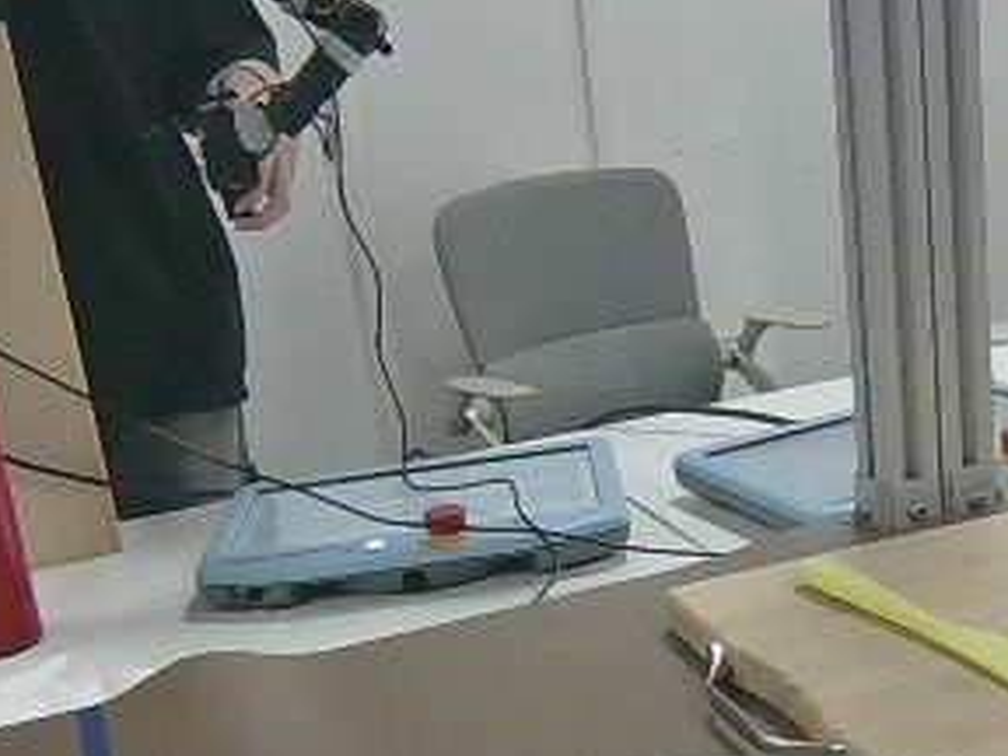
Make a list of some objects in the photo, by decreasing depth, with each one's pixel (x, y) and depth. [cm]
1. gray office chair: [575, 299], 250.4 cm
2. light blue tablet device: [435, 523], 108.8 cm

